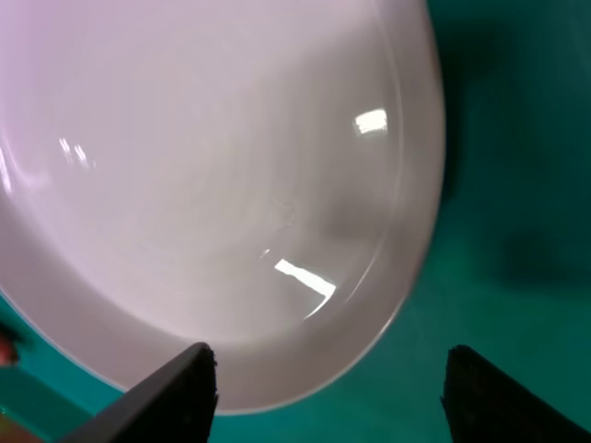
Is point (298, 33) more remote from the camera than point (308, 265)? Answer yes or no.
no
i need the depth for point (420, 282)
0.12 m
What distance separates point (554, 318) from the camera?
0.11 m
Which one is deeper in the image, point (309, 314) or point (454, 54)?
point (309, 314)
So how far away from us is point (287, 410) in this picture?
0.16 m
